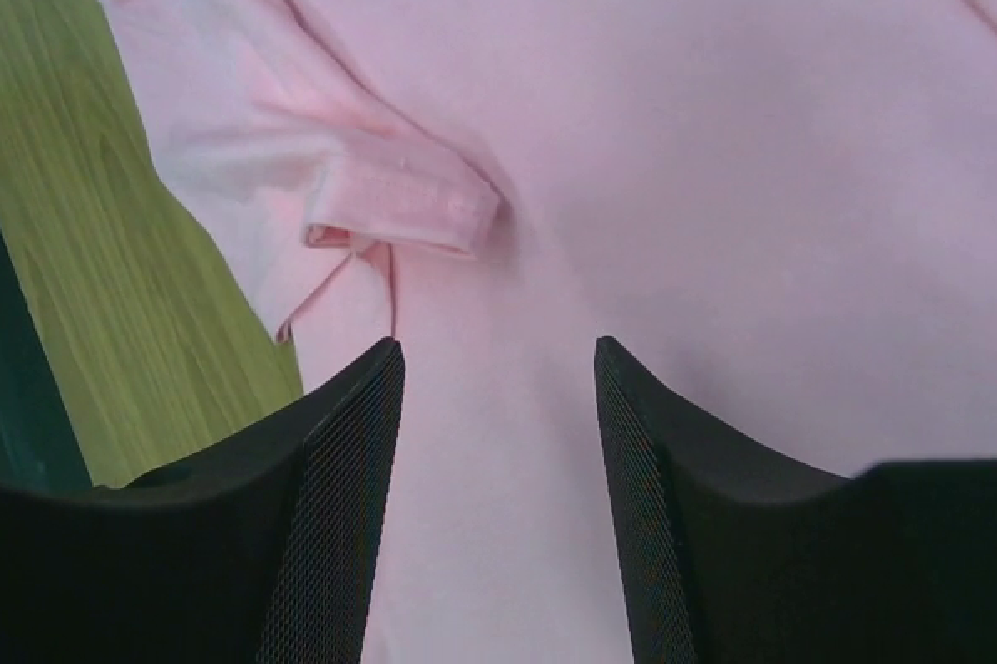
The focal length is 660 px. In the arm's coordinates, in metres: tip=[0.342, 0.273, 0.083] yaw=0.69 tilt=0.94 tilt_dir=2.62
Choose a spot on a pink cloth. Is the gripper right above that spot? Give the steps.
Pink cloth: pixel (745, 91)
Where the gripper would land: (593, 325)
Error right in the image ~ 0.047 m
Error up in the image ~ 0.066 m
Image right, in the arm's axes = (cos(yaw), sin(yaw)) = (cos(0.69), sin(0.69)) = (0.771, 0.637)
Image up, in the arm's axes = (-sin(yaw), cos(yaw)) = (-0.637, 0.771)
Move = error right * image right + error up * image up = 0.047 * (0.771, 0.637) + 0.066 * (-0.637, 0.771) = (-0.006, 0.081) m
Target = tip + move = (0.342, 0.273) + (-0.006, 0.081) = (0.336, 0.354) m
Distance to move = sqrt((-0.006)**2 + 0.081**2) = 0.081 m
Lined up (within 0.02 m)? 0.081 >= 0.02, so no
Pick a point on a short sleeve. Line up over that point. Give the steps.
Short sleeve: pixel (300, 171)
Where the gripper would land: (593, 325)
Error right in the image ~ -0.120 m
Error up in the image ~ 0.056 m
Image right, in the arm's axes = (cos(yaw), sin(yaw)) = (cos(0.69), sin(0.69)) = (0.771, 0.637)
Image up, in the arm's axes = (-sin(yaw), cos(yaw)) = (-0.637, 0.771)
Move = error right * image right + error up * image up = -0.120 * (0.771, 0.637) + 0.056 * (-0.637, 0.771) = (-0.128, -0.033) m
Target = tip + move = (0.342, 0.273) + (-0.128, -0.033) = (0.214, 0.240) m
Distance to move = sqrt((-0.128)**2 + (-0.033)**2) = 0.132 m
Lined up to begin with (within 0.02 m)? 0.132 >= 0.02, so no
